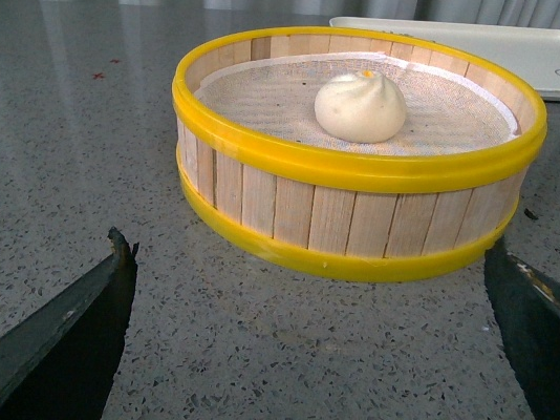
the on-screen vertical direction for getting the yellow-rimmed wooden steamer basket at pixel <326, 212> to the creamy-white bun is up
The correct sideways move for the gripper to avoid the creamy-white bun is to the left.
